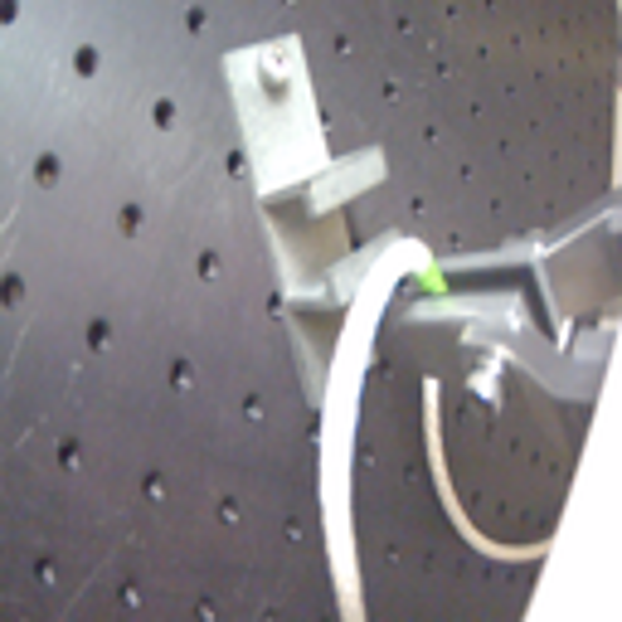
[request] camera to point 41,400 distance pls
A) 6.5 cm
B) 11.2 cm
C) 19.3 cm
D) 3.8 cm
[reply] B) 11.2 cm
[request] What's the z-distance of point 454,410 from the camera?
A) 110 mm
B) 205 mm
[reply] B) 205 mm
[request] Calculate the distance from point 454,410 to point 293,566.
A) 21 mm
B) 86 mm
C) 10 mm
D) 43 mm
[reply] B) 86 mm
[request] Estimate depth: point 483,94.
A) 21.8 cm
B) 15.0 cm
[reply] A) 21.8 cm
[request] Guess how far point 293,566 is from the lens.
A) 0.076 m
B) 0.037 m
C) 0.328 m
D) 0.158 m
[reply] D) 0.158 m
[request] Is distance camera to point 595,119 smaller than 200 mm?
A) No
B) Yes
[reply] A) No
